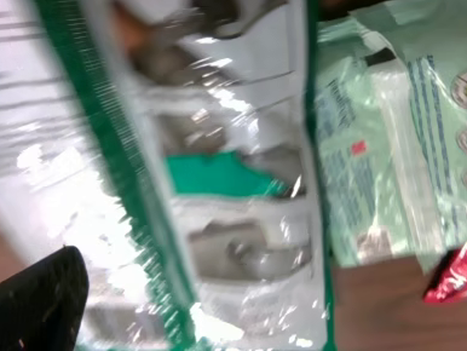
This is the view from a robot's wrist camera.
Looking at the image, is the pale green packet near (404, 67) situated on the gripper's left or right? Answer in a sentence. To bring the tool in line with the pale green packet near (404, 67), nudge it right.
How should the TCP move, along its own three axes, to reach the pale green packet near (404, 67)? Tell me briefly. Shift 4.1 centimetres right, 3.8 centimetres up and 5.1 centimetres forward.
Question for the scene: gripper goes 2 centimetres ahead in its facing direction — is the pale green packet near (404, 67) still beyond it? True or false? true
